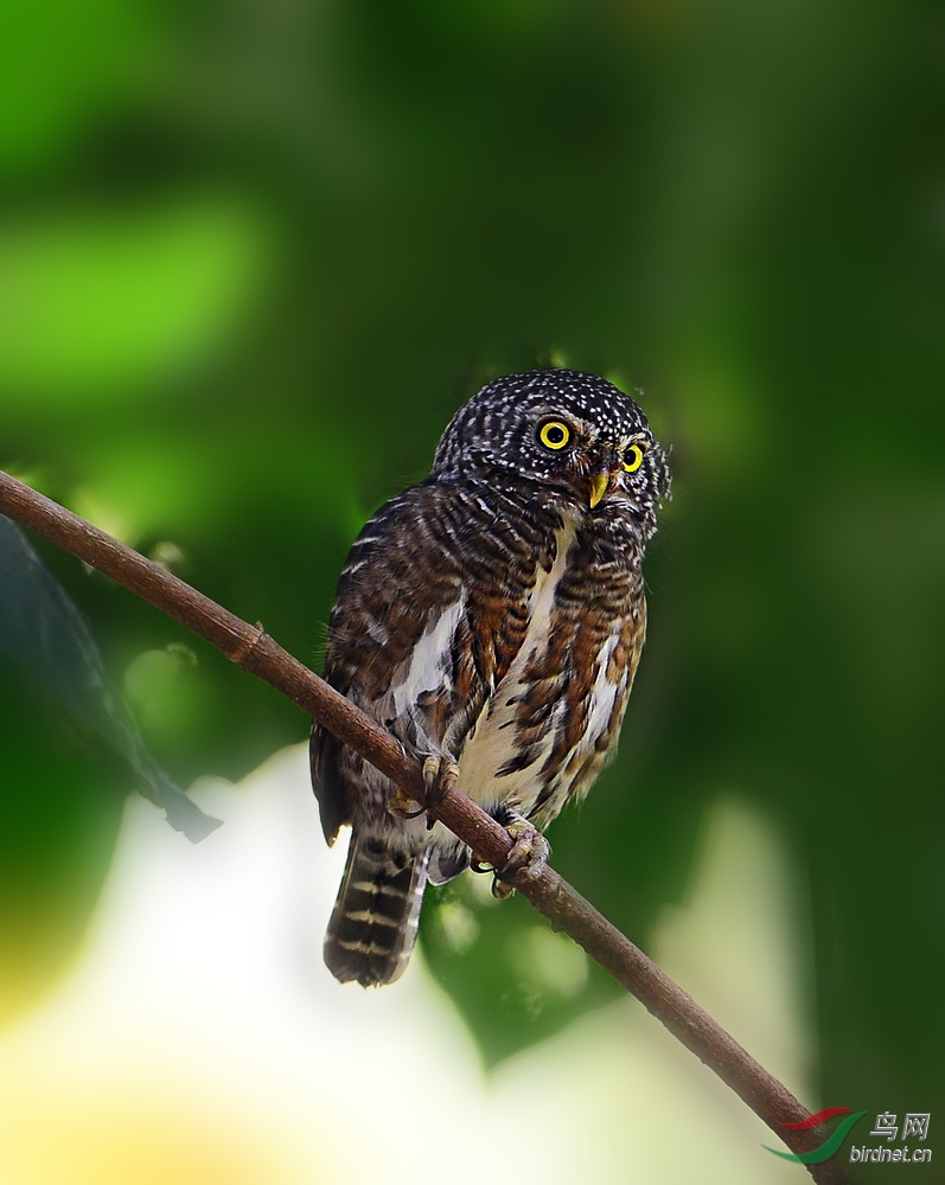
As the crow flies, pixel (493, 433) to the owl at (486, 640) is five centimetres.
From the look of it, pixel (493, 433) is forty-three centimetres from the camera.
Going straight from pixel (530, 165) to pixel (486, 695) covers thirteen centimetres.
The range from the camera to the owl at (486, 640) is forty-three centimetres.
The estimated depth of pixel (486, 695) from the camera is forty-four centimetres.
